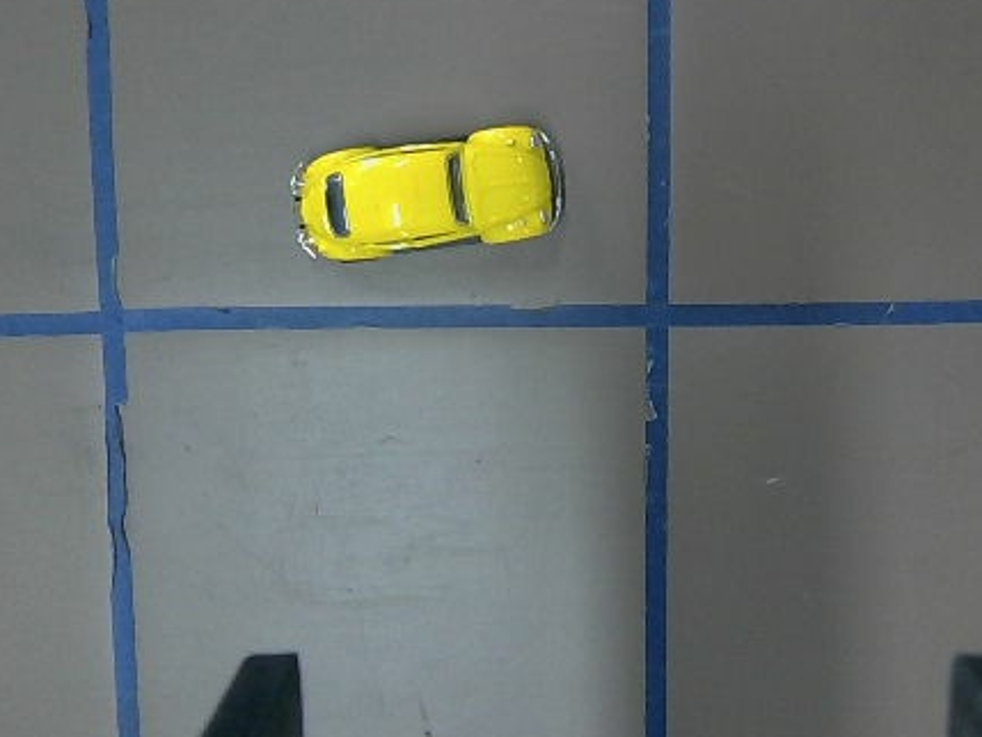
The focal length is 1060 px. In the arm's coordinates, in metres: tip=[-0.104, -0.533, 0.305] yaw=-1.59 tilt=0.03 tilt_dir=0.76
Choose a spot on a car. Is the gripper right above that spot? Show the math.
Car: pixel (491, 186)
Going straight down, the gripper lands at: (580, 372)
Gap right in the image ≈ -0.037 m
Gap up in the image ≈ 0.081 m
Image right, in the arm's axes = (cos(yaw), sin(yaw)) = (cos(-1.59), sin(-1.59)) = (-0.019, -1.000)
Image up, in the arm's axes = (-sin(yaw), cos(yaw)) = (1.000, -0.019)
Move = gap right * image right + gap up * image up = -0.037 * (-0.019, -1.000) + 0.081 * (1.000, -0.019) = (0.082, 0.035) m
New position = tip + move = (-0.104, -0.533) + (0.082, 0.035) = (-0.022, -0.498) m
Distance to move = sqrt(0.082^2 + 0.035^2) = 0.089 m
Lined up (within 0.02 m)? 0.089 >= 0.02, so no
